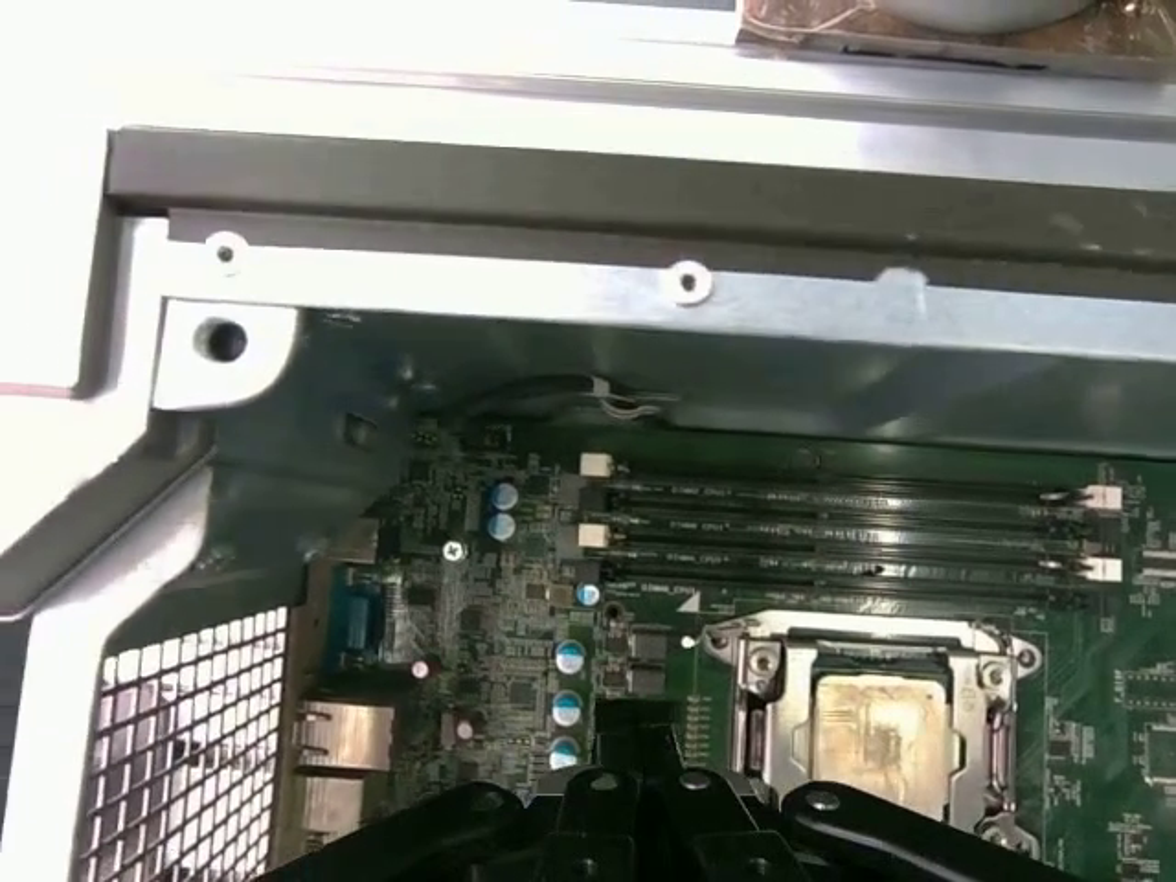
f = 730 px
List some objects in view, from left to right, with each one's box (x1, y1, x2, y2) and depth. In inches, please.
- green motherboard: [336, 423, 1176, 882]; 8.6 in
- black RAM slot: [584, 511, 1086, 562]; 8.7 in
- black RAM slot: [586, 546, 1079, 588]; 8.7 in
- black RAM slot: [606, 481, 1088, 526]; 8.7 in
- black RAM slot: [606, 533, 1084, 575]; 8.7 in
- silver CPU socket: [702, 610, 1042, 856]; 8.3 in

